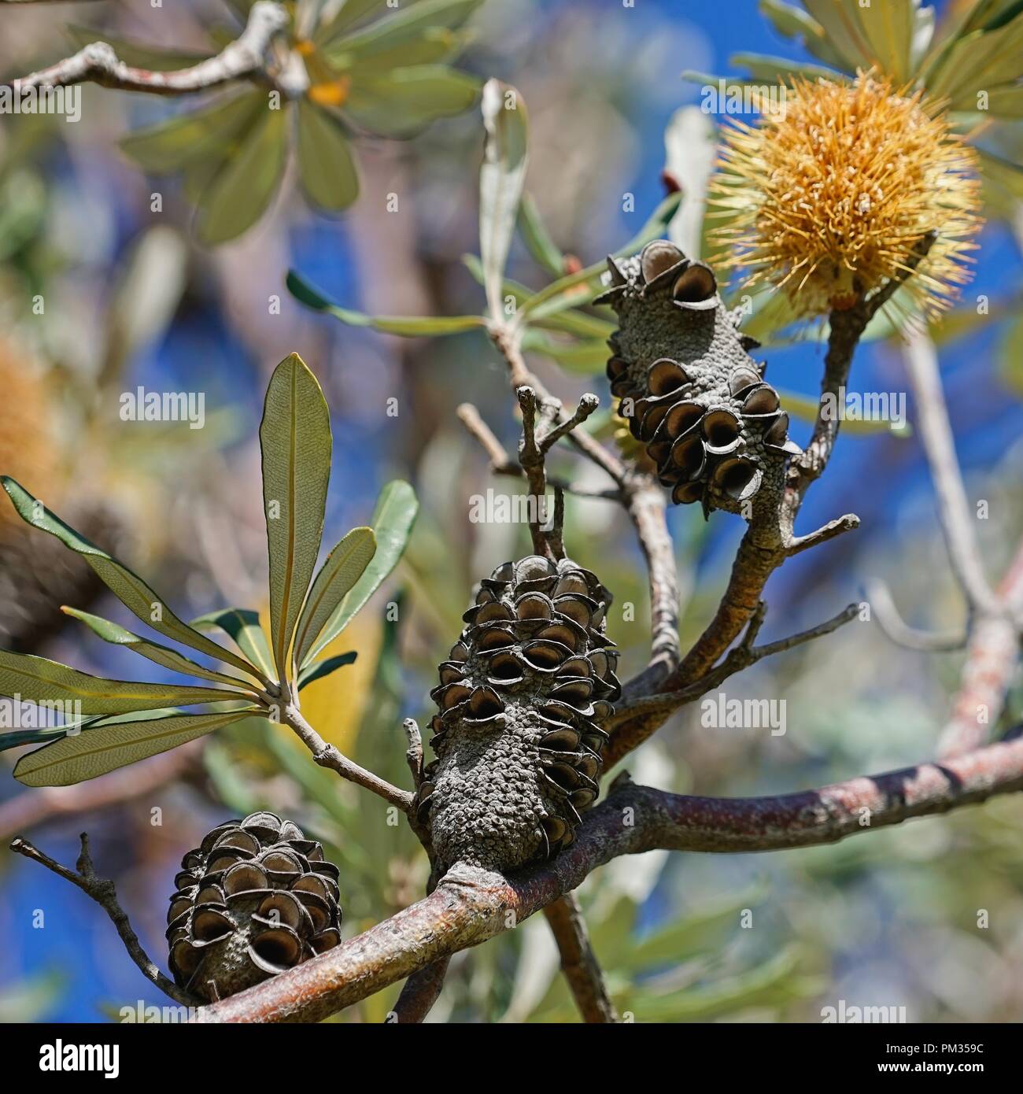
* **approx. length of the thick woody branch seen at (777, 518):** 20.2 cm
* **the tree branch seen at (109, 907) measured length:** 7.5 cm
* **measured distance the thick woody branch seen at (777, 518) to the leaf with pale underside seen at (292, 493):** 16.0 cm
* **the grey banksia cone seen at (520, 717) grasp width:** 5.7 cm
